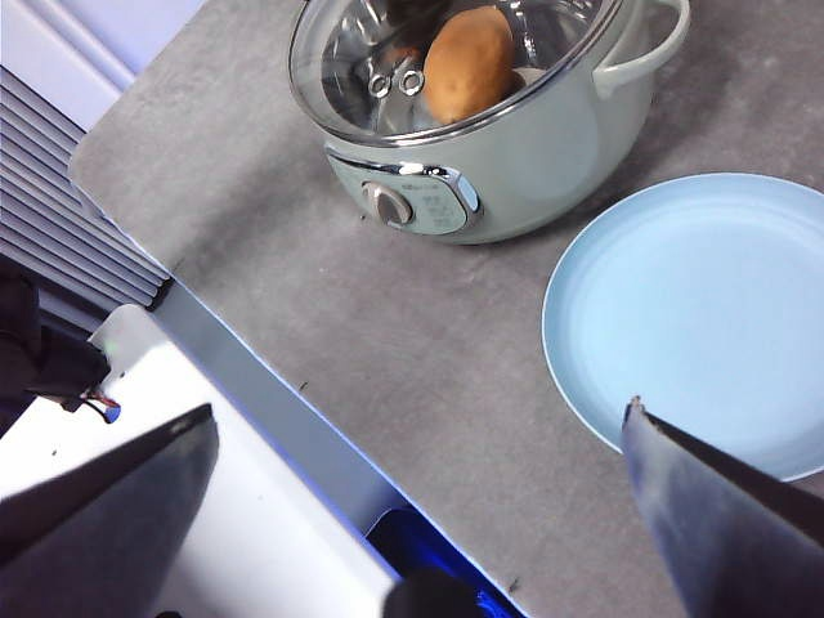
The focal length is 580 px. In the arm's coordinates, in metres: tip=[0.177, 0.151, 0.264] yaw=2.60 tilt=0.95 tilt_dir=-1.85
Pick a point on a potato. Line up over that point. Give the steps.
Potato: pixel (469, 63)
Going straight down, the gripper lands at: (564, 560)
Offset right in the picture ≈ -0.016 m
Offset up in the picture ≈ 0.306 m
Picture right, in the arm's axes = (cos(yaw), sin(yaw)) = (cos(2.60), sin(2.60)) = (-0.857, 0.516)
Picture up, in the arm's axes = (-sin(yaw), cos(yaw)) = (-0.516, -0.857)
Move = offset right × picture right + offset up × picture up = -0.016 × (-0.857, 0.516) + 0.306 × (-0.516, -0.857) = (-0.144, -0.270) m
Goal = tip + move = (0.177, 0.151) + (-0.144, -0.270) = (0.033, -0.119) m
Distance to move = √((-0.144)² + (-0.270)²) = 0.306 m
Lined up to begin with (within 0.02 m)? 0.306 ≥ 0.02, so no
